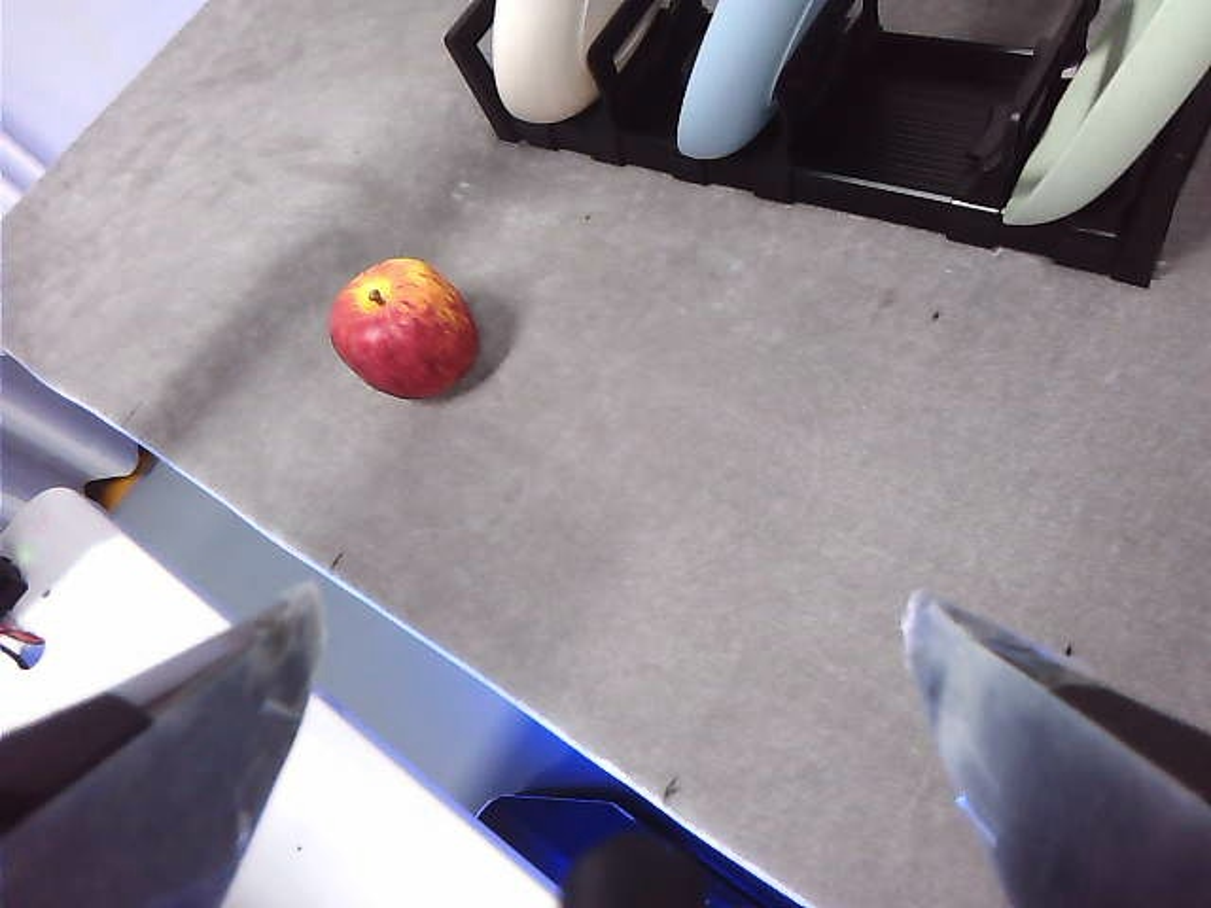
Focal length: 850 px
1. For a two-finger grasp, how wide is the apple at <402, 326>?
7.7 cm
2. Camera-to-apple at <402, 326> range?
43.9 cm
